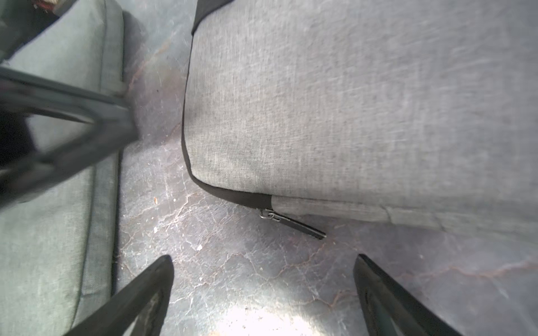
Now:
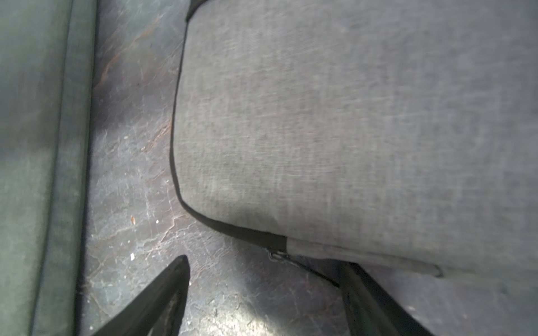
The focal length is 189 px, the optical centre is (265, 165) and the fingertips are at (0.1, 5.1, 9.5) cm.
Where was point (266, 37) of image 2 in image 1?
[250, 40]
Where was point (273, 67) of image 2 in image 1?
[256, 63]
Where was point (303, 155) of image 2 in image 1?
[281, 129]
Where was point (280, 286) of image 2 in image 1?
[272, 243]
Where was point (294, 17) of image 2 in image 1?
[270, 23]
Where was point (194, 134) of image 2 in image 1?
[200, 122]
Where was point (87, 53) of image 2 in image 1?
[117, 69]
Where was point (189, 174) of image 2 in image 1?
[198, 153]
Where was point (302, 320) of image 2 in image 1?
[290, 270]
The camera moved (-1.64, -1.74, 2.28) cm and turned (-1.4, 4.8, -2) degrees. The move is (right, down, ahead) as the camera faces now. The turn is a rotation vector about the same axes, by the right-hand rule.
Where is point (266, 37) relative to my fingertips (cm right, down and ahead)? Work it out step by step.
In image 1: (250, 40)
Lens distortion: small
Corrected for the turn = (250, 40) rotated by (1.4, -4.8, 2) degrees = (238, 31)
Shift in x = 238 − 266 = -28 px
Pixels from centre = 238 − 265 = -27 px
Depth = (focal length × move right − pixels from centre × move ahead) ÷ shift = (189 × (-1.64) − (-27) × 2.28) ÷ (-28) = (-309.96 − (-61.56)) ÷ (-28) = -248.4 ÷ (-28) = 8.9 cm
Right of the camera ≈ 0.1 cm
Down from the camera ≈ -5.6 cm
From the fingertips = (right, down, depth) − fingertips = (0.1, -5.6, 8.9) − (0.1, 5.1, 9.5) = (0.0, -10.7, -0.6) cm
Between the fingers? no
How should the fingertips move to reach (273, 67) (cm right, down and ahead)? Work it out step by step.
In image 1: (256, 63)
Lens distortion: small
Corrected for the turn = (256, 63) rotated by (1.4, -4.8, 2) degrees = (244, 56)
Shift in x = 244 − 273 = -29 px
Pixels from centre = 244 − 265 = -21 px
Depth = (focal length × move right − pixels from centre × move ahead) ÷ shift = (189 × (-1.64) − (-21) × 2.28) ÷ (-29) = (-309.96 − (-47.88)) ÷ (-29) = -262.08 ÷ (-29) = 9.0 cm
Right of the camera ≈ 0.4 cm
Down from the camera ≈ -4.4 cm
From the fingertips = (right, down, depth) − fingertips = (0.4, -4.4, 9.0) − (0.1, 5.1, 9.5) = (0.3, -9.5, -0.5) cm
Between the fingers? no
